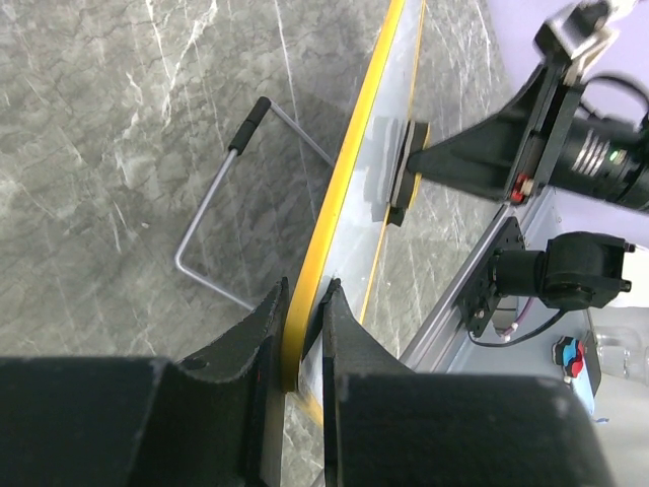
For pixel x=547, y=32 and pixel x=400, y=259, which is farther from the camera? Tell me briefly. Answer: Between pixel x=547, y=32 and pixel x=400, y=259, the object deeper in the scene is pixel x=400, y=259.
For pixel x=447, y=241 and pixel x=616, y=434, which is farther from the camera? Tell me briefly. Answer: Between pixel x=447, y=241 and pixel x=616, y=434, the object deeper in the scene is pixel x=616, y=434.
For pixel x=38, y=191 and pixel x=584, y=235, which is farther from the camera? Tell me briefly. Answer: Between pixel x=38, y=191 and pixel x=584, y=235, the object deeper in the scene is pixel x=584, y=235.
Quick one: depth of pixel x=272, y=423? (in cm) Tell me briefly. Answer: Pixel x=272, y=423 is at a depth of 9.1 centimeters.
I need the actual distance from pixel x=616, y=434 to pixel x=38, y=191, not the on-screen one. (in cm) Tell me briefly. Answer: Going straight from pixel x=616, y=434 to pixel x=38, y=191 covers 109.9 centimeters.
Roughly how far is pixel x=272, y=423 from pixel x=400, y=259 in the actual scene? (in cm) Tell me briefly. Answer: The distance separating pixel x=272, y=423 and pixel x=400, y=259 is roughly 34.4 centimeters.
